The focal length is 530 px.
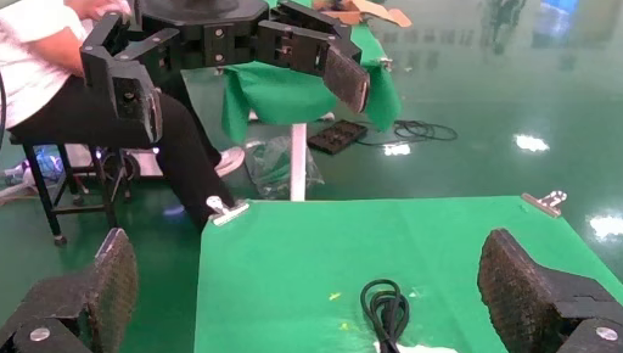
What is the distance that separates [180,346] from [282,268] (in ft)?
2.48

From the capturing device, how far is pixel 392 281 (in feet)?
2.37

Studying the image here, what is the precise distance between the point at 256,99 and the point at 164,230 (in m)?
0.60

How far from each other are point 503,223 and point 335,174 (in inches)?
54.93

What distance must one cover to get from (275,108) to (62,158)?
0.85 m

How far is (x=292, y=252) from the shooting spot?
2.606 feet

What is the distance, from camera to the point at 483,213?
91.4 cm

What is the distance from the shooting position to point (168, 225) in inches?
71.96

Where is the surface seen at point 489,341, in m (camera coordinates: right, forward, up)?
(0.220, 0.663, -0.205)

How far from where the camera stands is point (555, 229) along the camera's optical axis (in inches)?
34.87

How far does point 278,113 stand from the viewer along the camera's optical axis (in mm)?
1576

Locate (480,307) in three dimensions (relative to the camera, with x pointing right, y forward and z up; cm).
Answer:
(22.2, 71.2, -17.4)

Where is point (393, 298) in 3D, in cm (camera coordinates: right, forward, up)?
(10.5, 68.7, -15.9)

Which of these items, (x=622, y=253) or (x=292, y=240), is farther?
(x=622, y=253)

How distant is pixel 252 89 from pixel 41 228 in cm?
87.5

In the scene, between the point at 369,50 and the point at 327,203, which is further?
the point at 369,50

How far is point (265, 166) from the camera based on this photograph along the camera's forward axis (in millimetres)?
2283

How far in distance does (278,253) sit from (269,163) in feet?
5.00

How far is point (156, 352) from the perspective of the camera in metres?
1.35

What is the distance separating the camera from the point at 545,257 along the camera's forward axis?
0.82 metres
